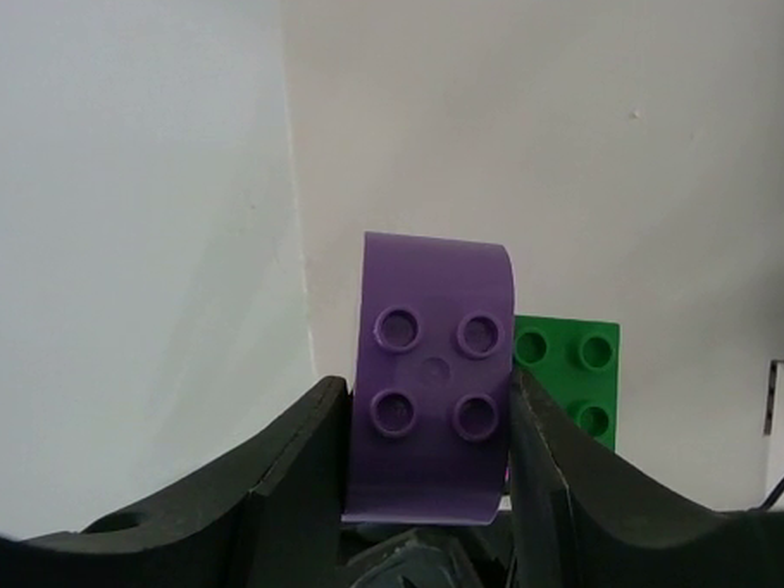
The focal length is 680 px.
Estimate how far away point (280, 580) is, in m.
0.084
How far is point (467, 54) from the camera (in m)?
0.713
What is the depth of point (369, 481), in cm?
12.5
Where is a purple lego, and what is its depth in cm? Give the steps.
Pixel: (428, 428)
Edge pixels: (423, 524), (443, 240)
Size in the image = √((443 − 423)² + (524 − 240)²) = 285 px
True size ≈ 5.7 cm
Depth = focal length × true size / size in the image = 680 × 5.7 / 285 = 13.6 cm
